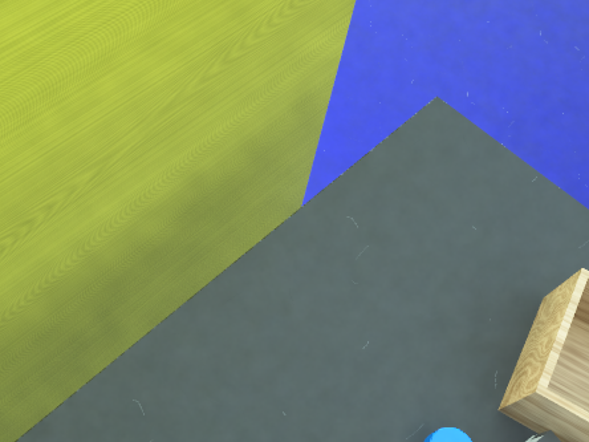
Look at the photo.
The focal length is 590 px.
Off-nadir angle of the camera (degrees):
31°
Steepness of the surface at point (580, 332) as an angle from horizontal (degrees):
0°
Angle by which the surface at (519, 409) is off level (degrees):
90°
